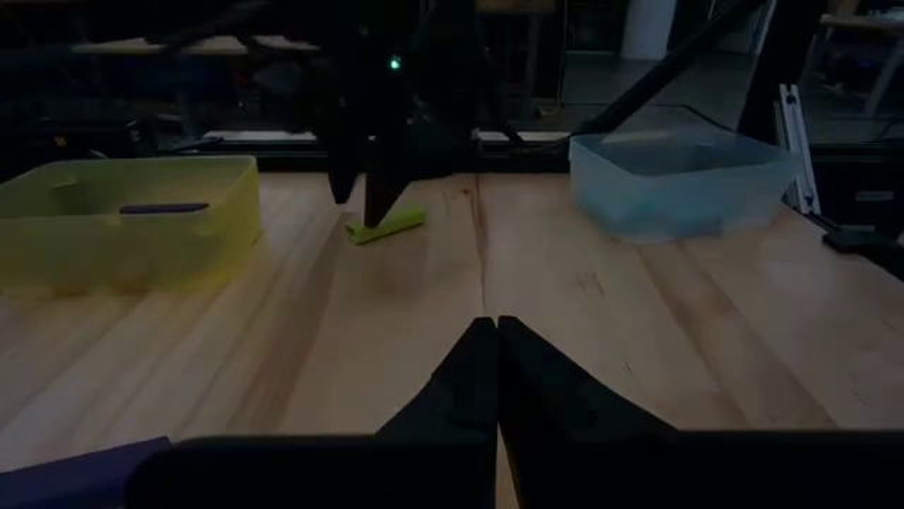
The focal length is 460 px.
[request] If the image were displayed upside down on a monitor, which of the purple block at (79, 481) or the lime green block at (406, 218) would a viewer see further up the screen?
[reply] The purple block.
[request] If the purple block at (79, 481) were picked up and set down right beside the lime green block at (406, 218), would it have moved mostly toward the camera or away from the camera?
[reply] Away from the camera.
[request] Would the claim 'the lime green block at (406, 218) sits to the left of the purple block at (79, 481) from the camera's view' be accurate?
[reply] No.
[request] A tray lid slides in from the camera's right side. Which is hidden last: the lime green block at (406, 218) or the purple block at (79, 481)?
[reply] The purple block.
